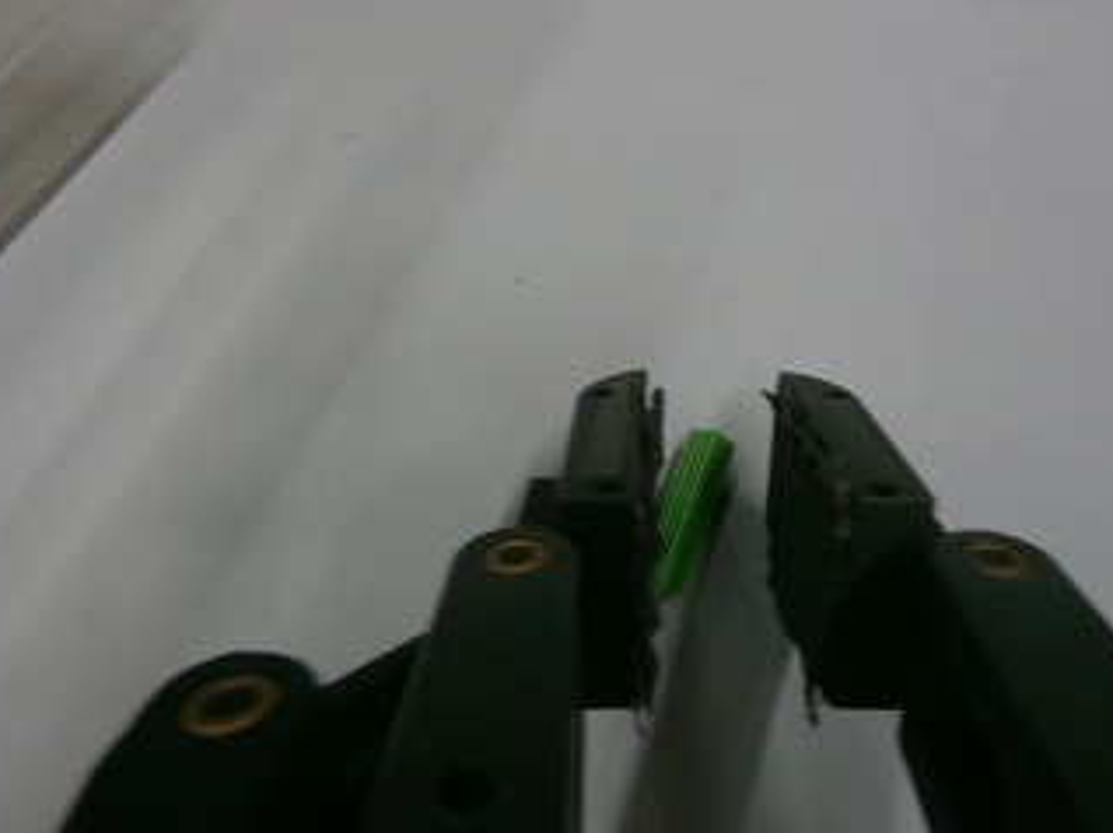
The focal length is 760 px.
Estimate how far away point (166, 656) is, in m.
0.099
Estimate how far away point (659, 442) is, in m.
0.114
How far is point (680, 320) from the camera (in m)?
0.126
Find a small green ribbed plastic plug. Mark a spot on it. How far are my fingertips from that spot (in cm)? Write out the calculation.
Where the fingertips would meet: at (705, 464), depth ~ 11.4 cm
Small green ribbed plastic plug: at (694, 495), depth ~ 10.9 cm
Forward = object depth - fingertip depth = 10.9 - 11.4 = -0.5 cm
Right of the fingertips ~ -0.2 cm
Down from the fingertips ~ 0.4 cm
Distance = sqrt(forward**2 + right**2 + down**2) = sqrt((-0.5)**2 + (-0.2)**2 + 0.4**2) = 0.7 cm
